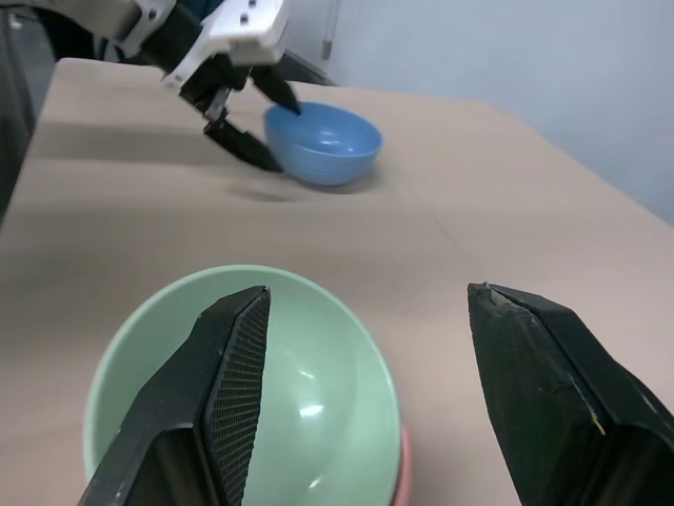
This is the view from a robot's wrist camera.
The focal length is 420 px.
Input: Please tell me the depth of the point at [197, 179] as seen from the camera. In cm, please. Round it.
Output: Approximately 39 centimetres.
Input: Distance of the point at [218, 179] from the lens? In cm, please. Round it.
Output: Approximately 40 centimetres.
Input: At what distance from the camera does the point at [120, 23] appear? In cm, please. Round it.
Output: Approximately 29 centimetres.
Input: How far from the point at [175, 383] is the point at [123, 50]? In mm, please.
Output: Approximately 330 millimetres.
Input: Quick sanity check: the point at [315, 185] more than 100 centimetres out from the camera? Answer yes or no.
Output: No.
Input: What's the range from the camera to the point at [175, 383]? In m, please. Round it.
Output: Approximately 0.06 metres.
